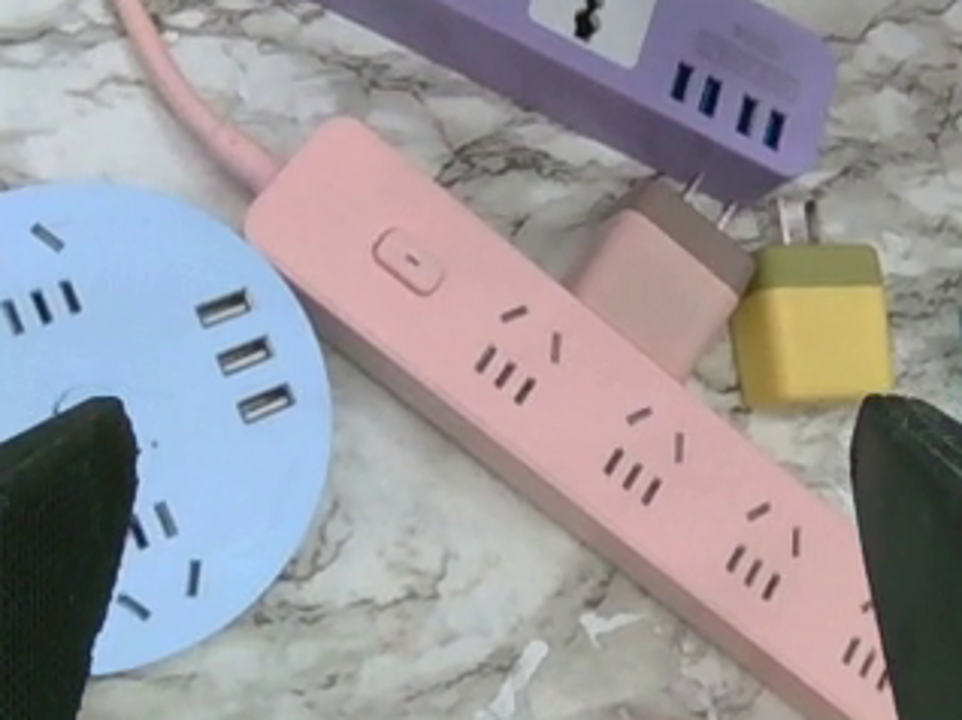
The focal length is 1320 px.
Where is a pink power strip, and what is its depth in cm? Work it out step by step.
Position in the image: (443, 307)
Endpoints: (547, 513), (661, 372)
Size in pixels = √((661 - 547)² + (513 - 372)²) = 181 px
True size ≈ 4.7 cm
Distance from the camera = focal length × true size / size in pixels = 1320 × 4.7 / 181 = 34.3 cm
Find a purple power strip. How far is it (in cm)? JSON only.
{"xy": [558, 10], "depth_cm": 35.7}
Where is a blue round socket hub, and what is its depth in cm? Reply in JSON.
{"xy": [77, 291], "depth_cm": 28.9}
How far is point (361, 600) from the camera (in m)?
0.33
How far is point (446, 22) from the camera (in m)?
0.35
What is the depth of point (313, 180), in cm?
31.9
